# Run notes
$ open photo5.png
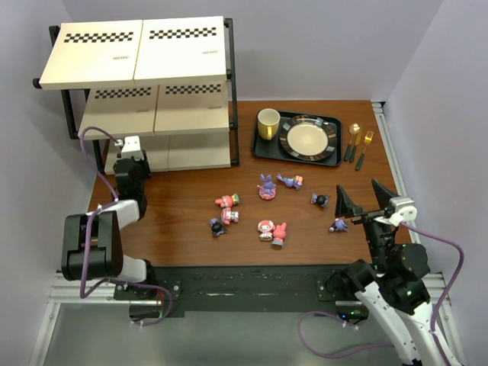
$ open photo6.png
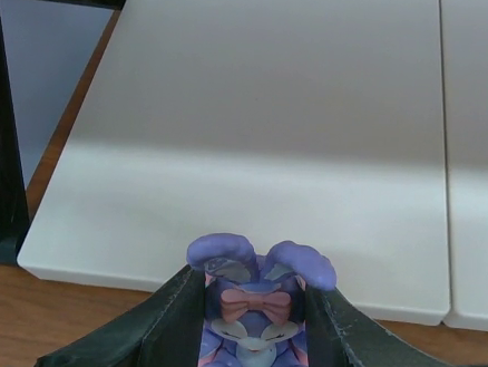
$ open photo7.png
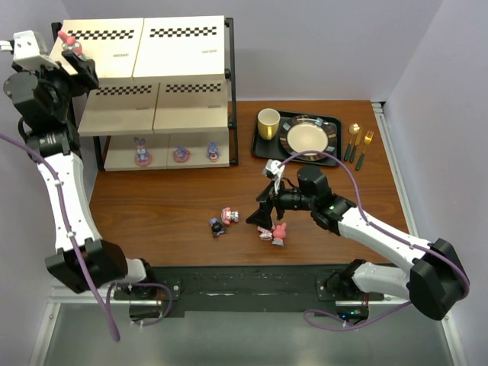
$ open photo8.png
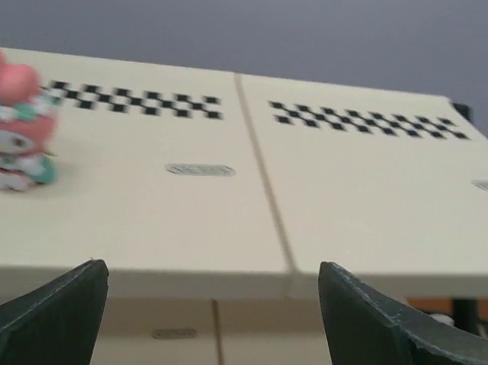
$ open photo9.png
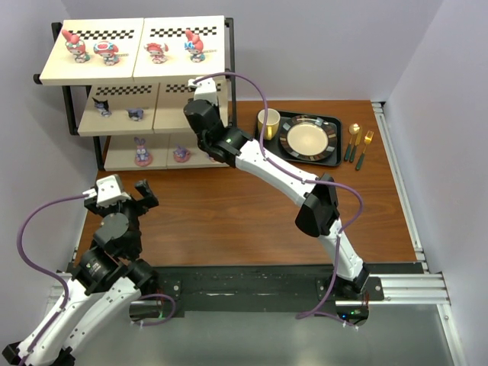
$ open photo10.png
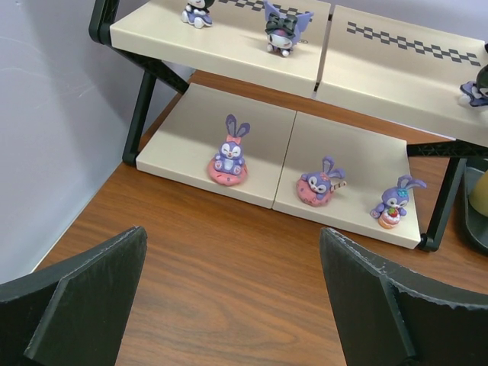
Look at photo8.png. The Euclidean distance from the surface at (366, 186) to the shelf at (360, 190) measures 1 cm.
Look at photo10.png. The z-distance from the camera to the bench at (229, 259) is 41 cm.
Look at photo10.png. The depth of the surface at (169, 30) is 33 cm.
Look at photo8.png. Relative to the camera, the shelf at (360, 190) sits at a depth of 27 cm.
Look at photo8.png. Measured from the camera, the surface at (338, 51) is 52 cm away.
